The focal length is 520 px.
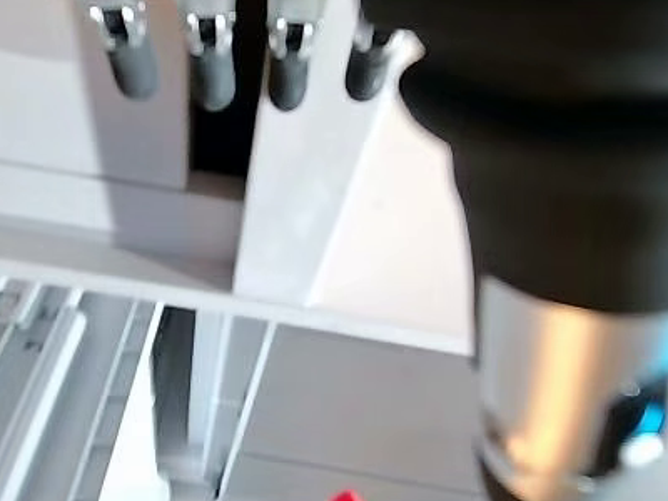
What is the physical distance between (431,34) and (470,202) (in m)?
0.024

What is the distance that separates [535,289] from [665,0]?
0.037m

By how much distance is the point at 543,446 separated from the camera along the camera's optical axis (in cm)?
8.8

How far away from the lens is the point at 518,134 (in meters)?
0.064

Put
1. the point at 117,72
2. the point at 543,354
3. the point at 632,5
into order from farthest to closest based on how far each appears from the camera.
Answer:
the point at 117,72 → the point at 543,354 → the point at 632,5

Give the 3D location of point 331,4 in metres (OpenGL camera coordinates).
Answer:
(-0.001, 0.093, -0.197)

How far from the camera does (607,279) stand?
0.071 meters

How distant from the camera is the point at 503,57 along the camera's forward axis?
60 millimetres

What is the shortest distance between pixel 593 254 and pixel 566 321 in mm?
11

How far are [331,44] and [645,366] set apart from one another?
17.1 cm

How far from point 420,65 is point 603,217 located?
0.029m

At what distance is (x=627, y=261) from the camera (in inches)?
2.72

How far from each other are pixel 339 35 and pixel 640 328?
167 mm

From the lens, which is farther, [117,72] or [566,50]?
[117,72]

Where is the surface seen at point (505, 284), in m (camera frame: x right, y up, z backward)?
(0.024, -0.005, -0.079)

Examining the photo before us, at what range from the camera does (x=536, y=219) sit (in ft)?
0.228

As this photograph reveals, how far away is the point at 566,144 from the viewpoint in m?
0.063

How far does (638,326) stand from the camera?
0.075 m

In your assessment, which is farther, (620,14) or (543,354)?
(543,354)

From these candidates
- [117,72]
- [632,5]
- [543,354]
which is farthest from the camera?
[117,72]

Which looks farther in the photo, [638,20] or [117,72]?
[117,72]

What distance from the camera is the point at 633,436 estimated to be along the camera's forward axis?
3.39 inches

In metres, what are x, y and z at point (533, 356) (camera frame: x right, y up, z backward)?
(0.028, -0.015, -0.079)
